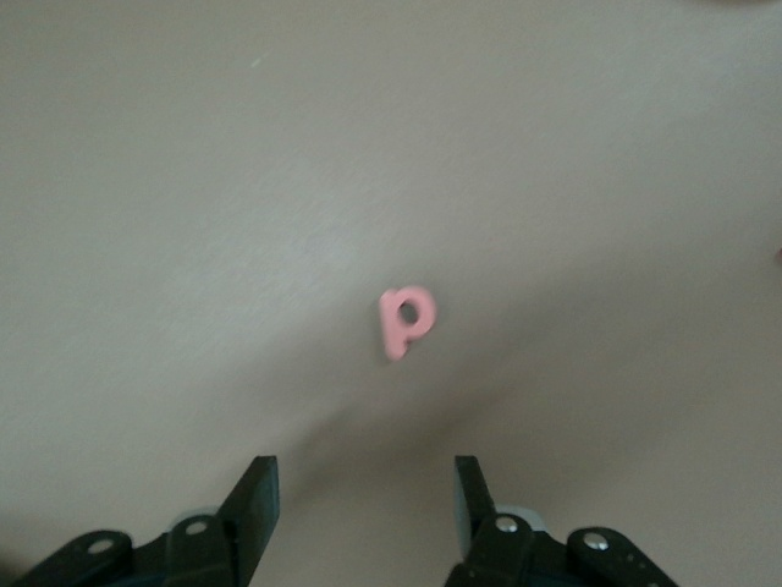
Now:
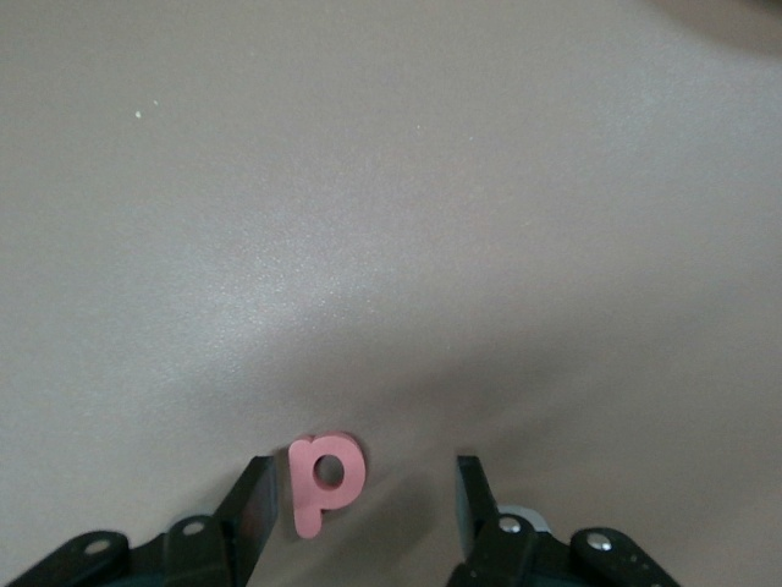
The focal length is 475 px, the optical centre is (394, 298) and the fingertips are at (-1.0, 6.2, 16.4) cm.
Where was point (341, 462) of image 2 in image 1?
[419, 303]
